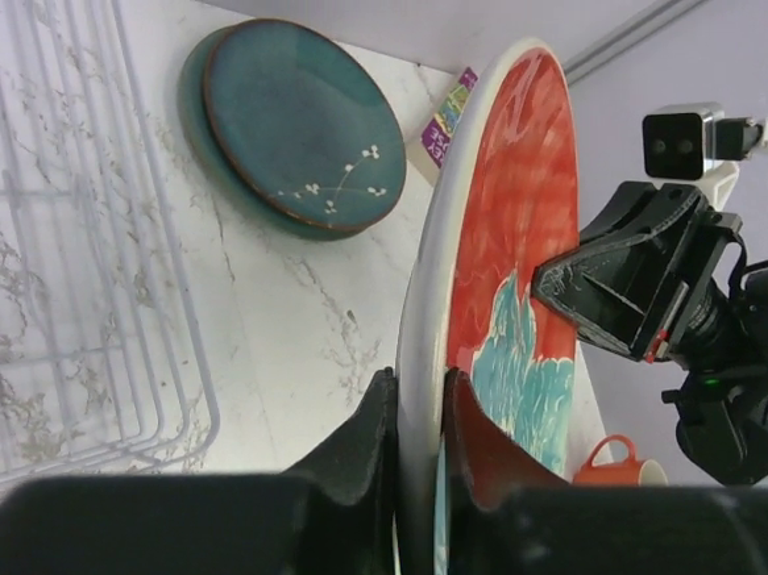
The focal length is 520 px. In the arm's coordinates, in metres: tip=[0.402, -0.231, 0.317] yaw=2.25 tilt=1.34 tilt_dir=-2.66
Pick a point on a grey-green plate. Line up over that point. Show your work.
Grey-green plate: at (199, 105)
Going straight down, the gripper lands at: (146, 467)
Offset right in the picture ≈ -0.024 m (as if seen from straight overhead; perspective puts the point's pixel right of the landing spot)
Offset up in the picture ≈ 0.287 m
Picture right, in the arm's axes = (cos(yaw), sin(yaw)) = (cos(2.25), sin(2.25)) = (-0.628, 0.778)
Picture up, in the arm's axes = (-sin(yaw), cos(yaw)) = (-0.778, -0.628)
Move = offset right × picture right + offset up × picture up = -0.024 × (-0.628, 0.778) + 0.287 × (-0.778, -0.628) = (-0.208, -0.199) m
Goal = tip + move = (0.402, -0.231) + (-0.208, -0.199) = (0.194, -0.430) m
Distance to move = √((-0.208)² + (-0.199)²) = 0.288 m
Already lined up (within 0.02 m)? 0.288 ≥ 0.02, so no
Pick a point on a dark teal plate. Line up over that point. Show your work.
Dark teal plate: at (297, 124)
Going straight down, the gripper lands at: (146, 467)
Offset right in the picture ≈ 0.064 m
Offset up in the picture ≈ 0.325 m
Picture right, in the arm's axes = (cos(yaw), sin(yaw)) = (cos(2.25), sin(2.25)) = (-0.628, 0.778)
Picture up, in the arm's axes = (-sin(yaw), cos(yaw)) = (-0.778, -0.628)
Move = offset right × picture right + offset up × picture up = 0.064 × (-0.628, 0.778) + 0.325 × (-0.778, -0.628) = (-0.293, -0.154) m
Goal = tip + move = (0.402, -0.231) + (-0.293, -0.154) = (0.109, -0.385) m
Distance to move = √((-0.293)² + (-0.154)²) = 0.331 m
Already lined up (within 0.02 m)? 0.331 ≥ 0.02, so no
